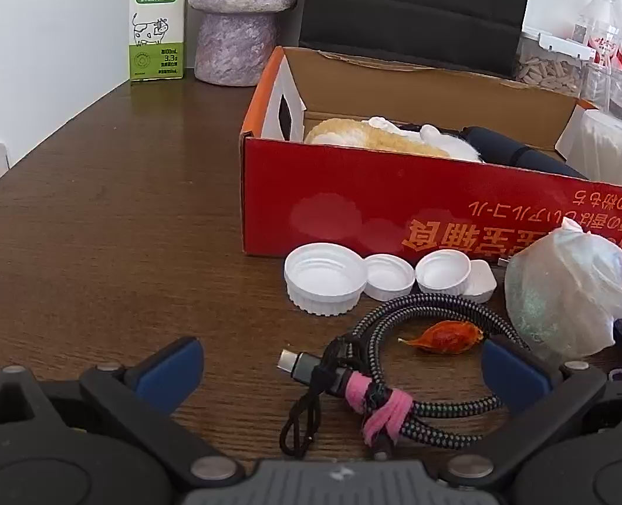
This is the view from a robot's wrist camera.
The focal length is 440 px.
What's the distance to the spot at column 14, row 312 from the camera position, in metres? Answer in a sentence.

The z-distance from the camera to the spot at column 14, row 312 is 0.191 m.

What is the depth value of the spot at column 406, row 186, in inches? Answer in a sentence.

In camera coordinates, the spot at column 406, row 186 has a depth of 8.3 in.

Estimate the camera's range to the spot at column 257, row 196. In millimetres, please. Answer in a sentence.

In this image, the depth of the spot at column 257, row 196 is roughly 217 mm.

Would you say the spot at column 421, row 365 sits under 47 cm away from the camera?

yes

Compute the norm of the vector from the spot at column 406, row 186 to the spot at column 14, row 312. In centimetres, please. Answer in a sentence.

The real-world distance between the spot at column 406, row 186 and the spot at column 14, row 312 is approximately 21.5 cm.

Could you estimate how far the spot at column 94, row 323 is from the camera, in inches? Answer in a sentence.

The z-distance from the camera to the spot at column 94, row 323 is 7.6 in.

